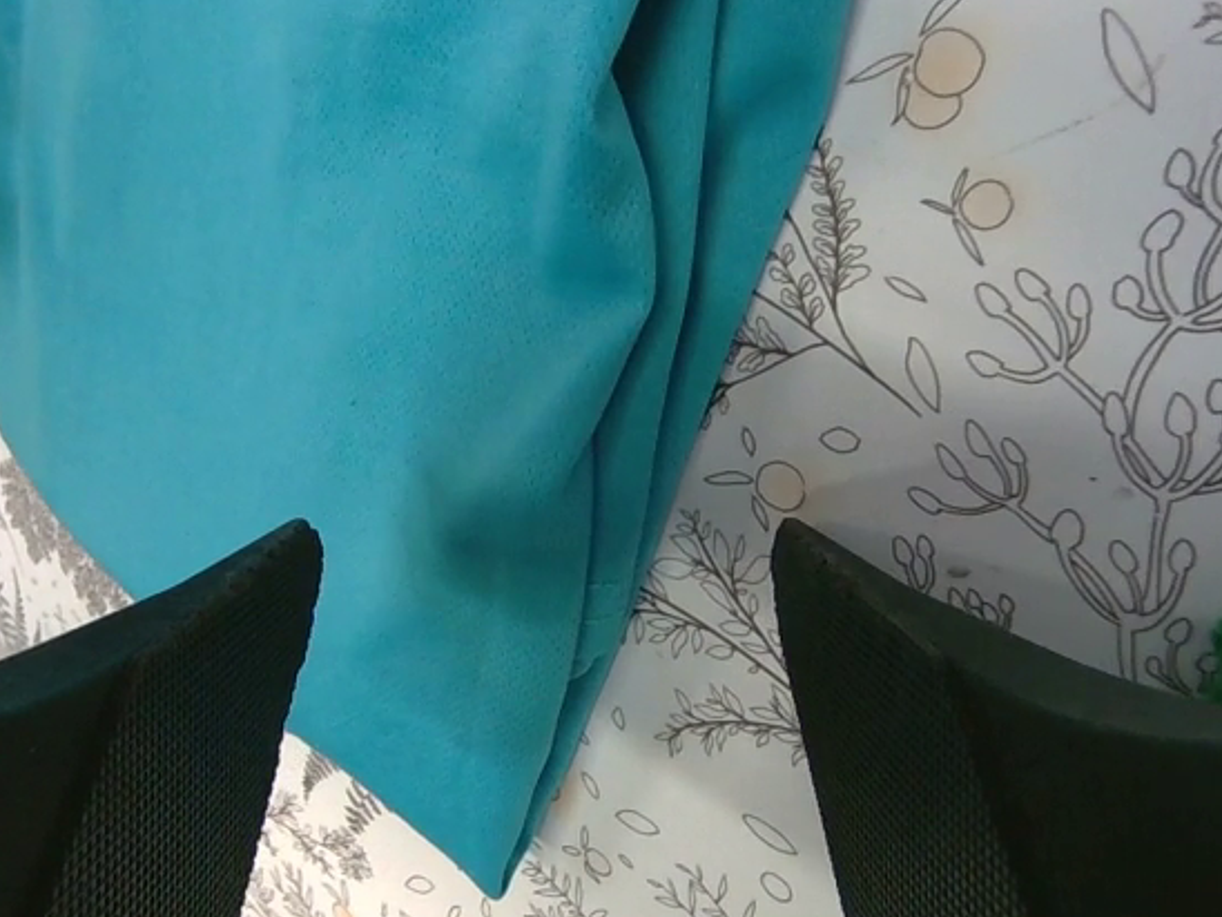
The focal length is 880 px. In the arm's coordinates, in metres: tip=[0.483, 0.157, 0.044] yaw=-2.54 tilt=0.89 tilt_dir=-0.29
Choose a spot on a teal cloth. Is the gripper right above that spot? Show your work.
Teal cloth: pixel (369, 192)
Where the gripper would land: (558, 531)
Gap right in the image ≈ -0.042 m
Gap up in the image ≈ 0.058 m
Image right, in the arm's axes = (cos(yaw), sin(yaw)) = (cos(-2.54), sin(-2.54)) = (-0.824, -0.566)
Image up, in the arm's axes = (-sin(yaw), cos(yaw)) = (0.566, -0.824)
Move = gap right · image right + gap up · image up = -0.042 · (-0.824, -0.566) + 0.058 · (0.566, -0.824) = (0.067, -0.024) m
Goal = tip + move = (0.483, 0.157) + (0.067, -0.024) = (0.550, 0.133) m
Distance to move = √(0.067² + (-0.024)²) = 0.071 m
Lined up (within 0.02 m)? 0.071 ≥ 0.02, so no
